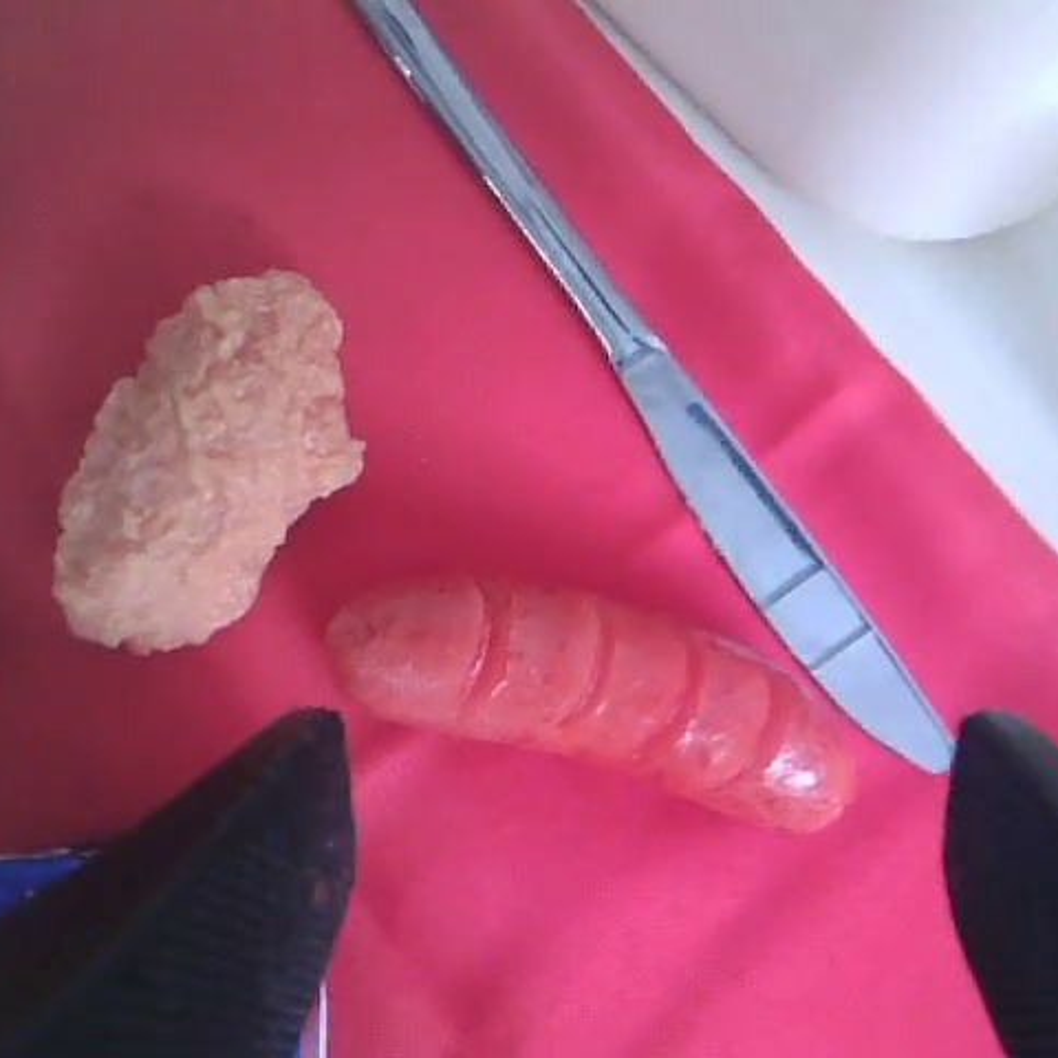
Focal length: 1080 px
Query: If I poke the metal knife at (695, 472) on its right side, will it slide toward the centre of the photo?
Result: yes
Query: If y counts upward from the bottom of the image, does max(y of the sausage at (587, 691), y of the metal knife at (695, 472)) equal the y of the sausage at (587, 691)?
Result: no
